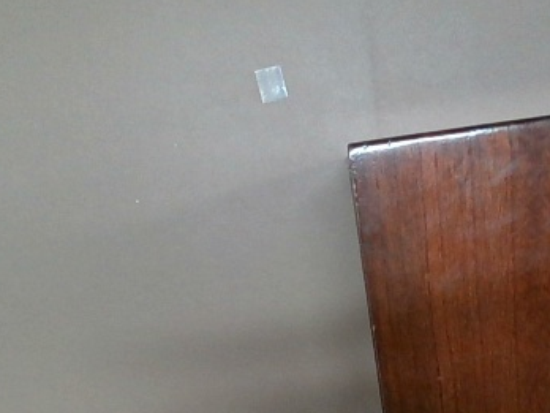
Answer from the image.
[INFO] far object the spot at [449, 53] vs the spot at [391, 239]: the spot at [449, 53]
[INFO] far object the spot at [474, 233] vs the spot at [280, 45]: the spot at [280, 45]
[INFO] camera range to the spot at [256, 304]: 59 cm
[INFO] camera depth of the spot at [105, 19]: 59 cm
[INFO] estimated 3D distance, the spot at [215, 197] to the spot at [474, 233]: 29 cm
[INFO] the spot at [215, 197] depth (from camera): 59 cm
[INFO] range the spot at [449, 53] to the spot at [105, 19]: 31 cm
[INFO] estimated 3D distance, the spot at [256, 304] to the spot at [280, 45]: 24 cm
